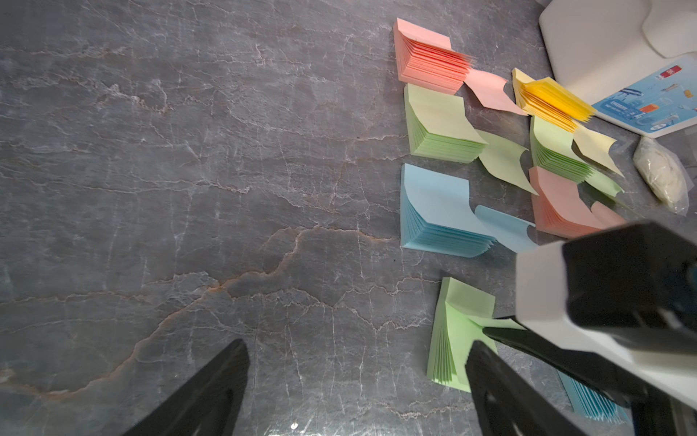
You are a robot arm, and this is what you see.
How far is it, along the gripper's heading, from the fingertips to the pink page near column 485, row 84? 29.3 centimeters.
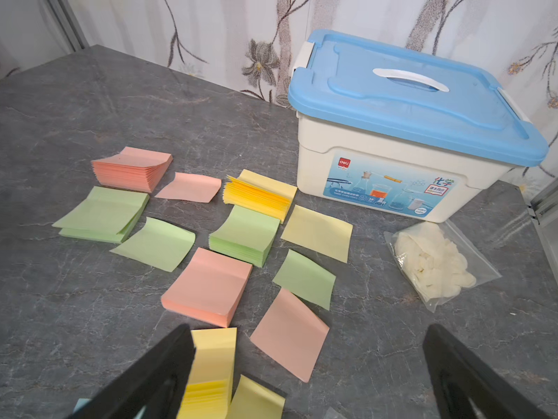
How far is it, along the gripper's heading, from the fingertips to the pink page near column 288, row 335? 12.6 centimeters.
